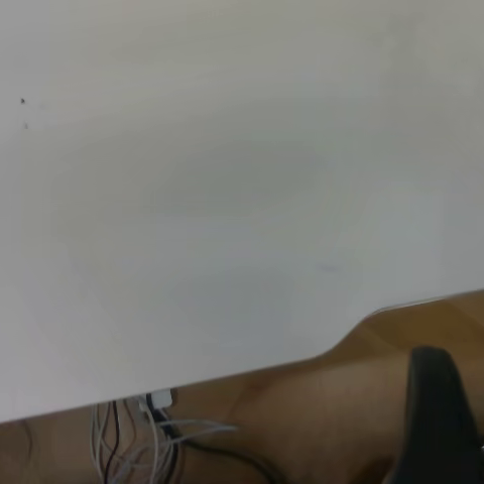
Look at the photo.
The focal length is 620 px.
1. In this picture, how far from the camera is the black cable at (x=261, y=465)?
54.9 in.
